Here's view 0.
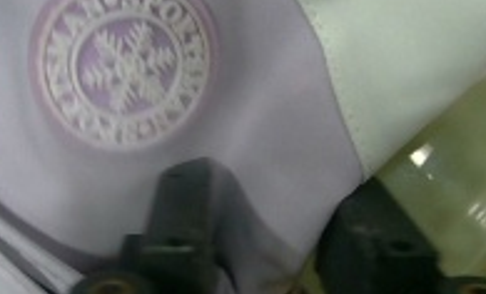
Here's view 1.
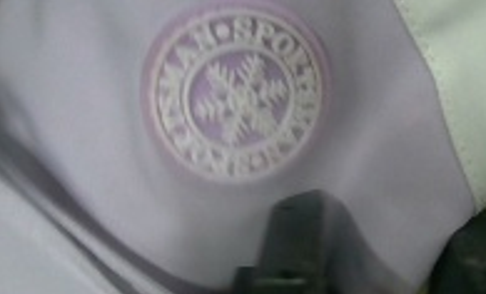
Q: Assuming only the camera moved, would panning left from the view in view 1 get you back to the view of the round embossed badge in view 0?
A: no
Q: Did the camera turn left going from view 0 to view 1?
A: yes
